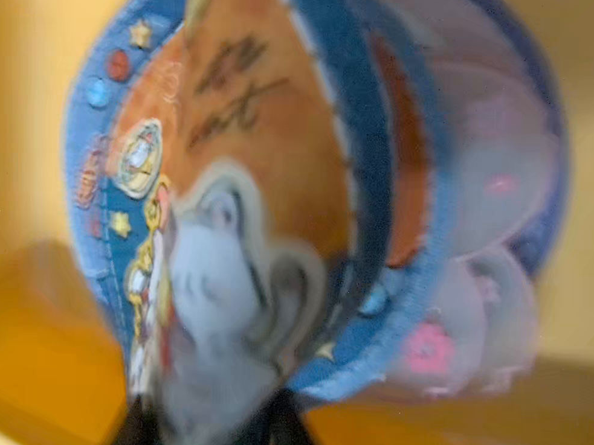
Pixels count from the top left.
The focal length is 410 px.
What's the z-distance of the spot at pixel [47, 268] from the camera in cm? 21.9 cm
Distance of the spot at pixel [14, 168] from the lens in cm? 20.5 cm
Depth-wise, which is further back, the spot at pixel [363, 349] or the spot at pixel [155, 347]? the spot at pixel [363, 349]
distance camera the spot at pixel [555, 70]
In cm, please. 16.3 cm
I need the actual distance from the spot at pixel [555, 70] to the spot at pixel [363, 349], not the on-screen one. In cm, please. 11.4 cm
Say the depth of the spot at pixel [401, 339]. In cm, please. 17.3 cm
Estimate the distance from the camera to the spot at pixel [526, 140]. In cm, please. 16.6 cm
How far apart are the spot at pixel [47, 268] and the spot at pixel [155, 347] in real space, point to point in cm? 19.3 cm
